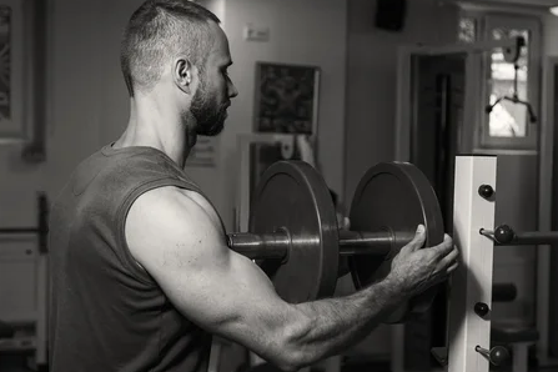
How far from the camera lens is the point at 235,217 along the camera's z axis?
514cm

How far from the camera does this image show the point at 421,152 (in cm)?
519

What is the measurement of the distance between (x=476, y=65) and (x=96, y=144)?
6.96ft

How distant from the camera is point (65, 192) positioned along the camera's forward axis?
1415 mm

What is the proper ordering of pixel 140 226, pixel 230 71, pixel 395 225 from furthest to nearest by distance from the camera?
pixel 230 71, pixel 395 225, pixel 140 226

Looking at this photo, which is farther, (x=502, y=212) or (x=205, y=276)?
(x=502, y=212)

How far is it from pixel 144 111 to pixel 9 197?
4.00 m

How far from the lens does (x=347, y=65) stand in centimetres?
544

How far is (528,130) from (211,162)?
1.87 meters

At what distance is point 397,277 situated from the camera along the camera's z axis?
1440 mm

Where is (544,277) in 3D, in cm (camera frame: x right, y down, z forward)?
(153, 53, 548)

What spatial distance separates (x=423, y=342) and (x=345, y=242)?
3.66m

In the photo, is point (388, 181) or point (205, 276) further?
point (388, 181)

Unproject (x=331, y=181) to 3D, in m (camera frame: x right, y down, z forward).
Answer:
(0.29, -0.02, 5.32)

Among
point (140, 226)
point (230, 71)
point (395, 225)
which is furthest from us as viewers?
point (230, 71)

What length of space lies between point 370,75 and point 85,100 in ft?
5.23

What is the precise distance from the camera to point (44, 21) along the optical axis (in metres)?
5.19

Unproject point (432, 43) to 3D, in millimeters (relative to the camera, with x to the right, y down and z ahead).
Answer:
(899, -837, 5641)

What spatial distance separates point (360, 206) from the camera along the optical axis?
1.75m

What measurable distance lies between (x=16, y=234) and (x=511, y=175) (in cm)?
282

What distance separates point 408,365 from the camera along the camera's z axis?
5.14 m

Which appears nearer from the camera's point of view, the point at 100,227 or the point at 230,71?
the point at 100,227

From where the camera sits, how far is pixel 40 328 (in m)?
4.90
